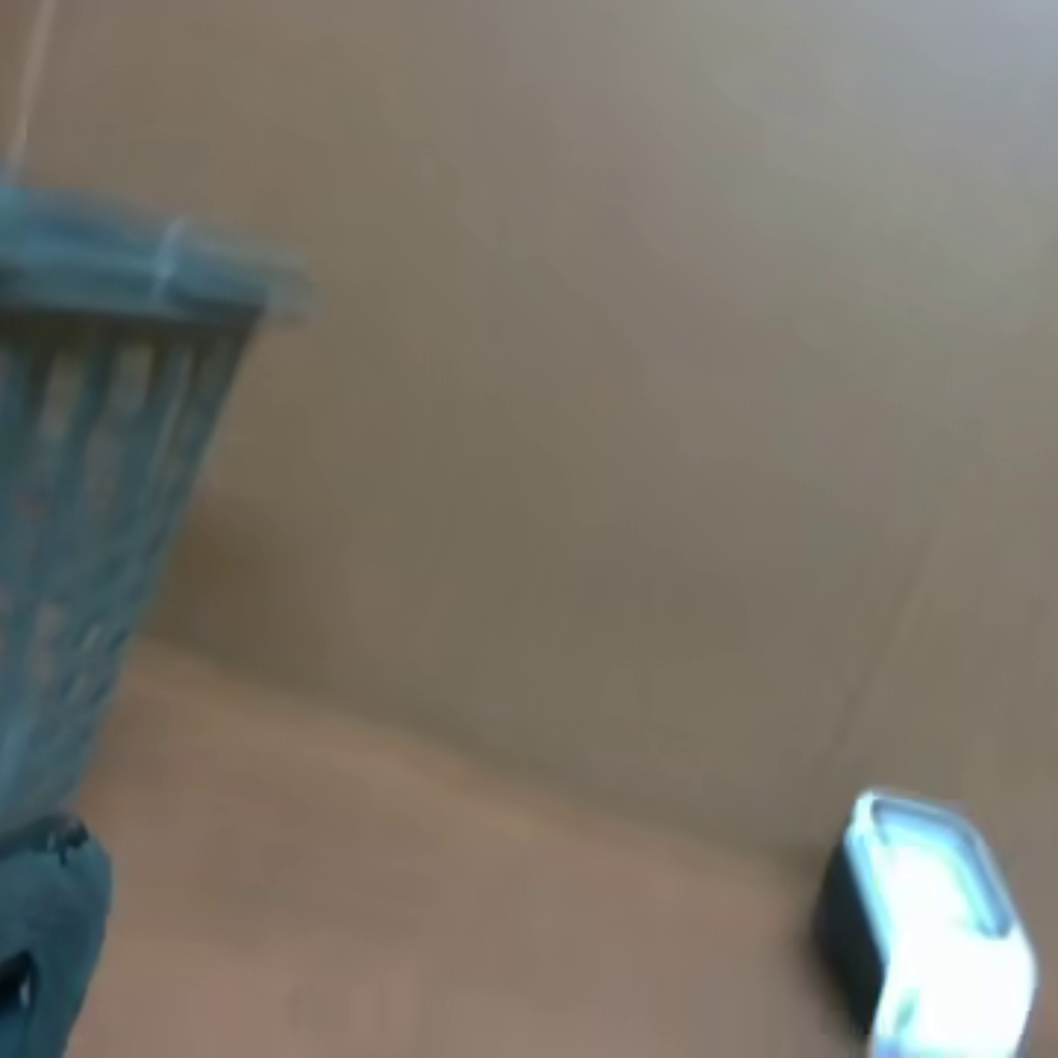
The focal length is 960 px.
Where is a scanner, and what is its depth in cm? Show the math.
Position in the image: (938, 927)
Endpoints: (812, 924), (1021, 924)
Span in pixels = 1021 - 812 = 209 px
Real span ≈ 11.6 cm
Depth = focal length · real span / span in pixels = 960 · 11.6 / 209 = 53.3 cm
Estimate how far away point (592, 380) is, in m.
0.609
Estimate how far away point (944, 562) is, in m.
0.614
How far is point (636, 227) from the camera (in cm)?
59.1
